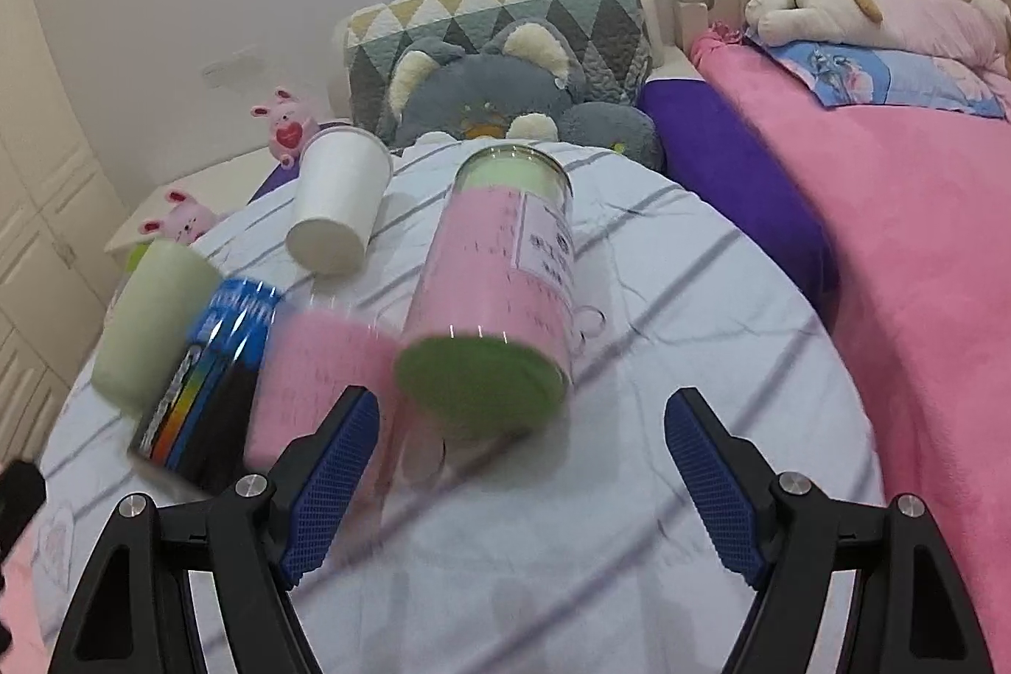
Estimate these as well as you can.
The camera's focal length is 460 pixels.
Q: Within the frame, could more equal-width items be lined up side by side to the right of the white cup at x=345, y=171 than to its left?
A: Yes.
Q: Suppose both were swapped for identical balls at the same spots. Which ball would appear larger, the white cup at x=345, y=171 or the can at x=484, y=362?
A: The can.
